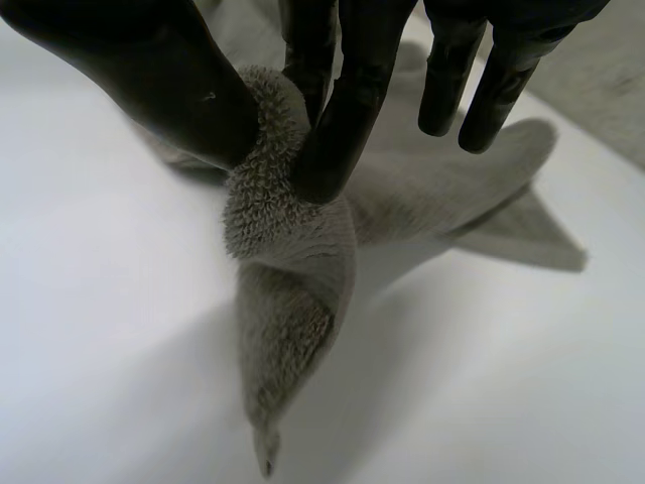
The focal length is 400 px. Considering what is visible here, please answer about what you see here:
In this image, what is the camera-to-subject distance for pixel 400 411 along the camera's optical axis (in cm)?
24.3

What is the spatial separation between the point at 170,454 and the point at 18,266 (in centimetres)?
16.0

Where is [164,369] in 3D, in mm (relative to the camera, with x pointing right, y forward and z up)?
(-93, 238, -79)

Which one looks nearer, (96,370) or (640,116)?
(96,370)

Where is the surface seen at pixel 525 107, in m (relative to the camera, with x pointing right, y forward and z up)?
(0.305, 0.582, 0.194)

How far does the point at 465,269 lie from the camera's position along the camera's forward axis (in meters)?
0.331

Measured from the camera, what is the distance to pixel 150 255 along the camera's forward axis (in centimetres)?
28.5

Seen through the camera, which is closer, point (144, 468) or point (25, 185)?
point (144, 468)

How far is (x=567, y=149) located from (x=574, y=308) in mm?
294

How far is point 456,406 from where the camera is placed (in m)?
0.252

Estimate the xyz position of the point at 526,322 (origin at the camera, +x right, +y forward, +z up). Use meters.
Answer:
(0.161, 0.307, -0.065)

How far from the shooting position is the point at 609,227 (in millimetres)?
422

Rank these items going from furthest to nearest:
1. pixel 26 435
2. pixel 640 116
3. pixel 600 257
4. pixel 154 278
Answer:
pixel 640 116 → pixel 600 257 → pixel 154 278 → pixel 26 435

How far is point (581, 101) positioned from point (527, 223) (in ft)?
1.079

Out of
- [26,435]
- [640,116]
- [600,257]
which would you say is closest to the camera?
[26,435]

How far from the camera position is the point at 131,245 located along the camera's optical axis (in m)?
0.286

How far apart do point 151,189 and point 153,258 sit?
0.062 metres

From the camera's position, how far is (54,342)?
23.8cm

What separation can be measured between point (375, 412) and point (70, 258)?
0.227m

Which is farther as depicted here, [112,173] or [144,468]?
[112,173]

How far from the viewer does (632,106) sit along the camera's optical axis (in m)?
0.535

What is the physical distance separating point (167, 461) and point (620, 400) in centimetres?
30.5

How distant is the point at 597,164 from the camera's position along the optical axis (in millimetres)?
521
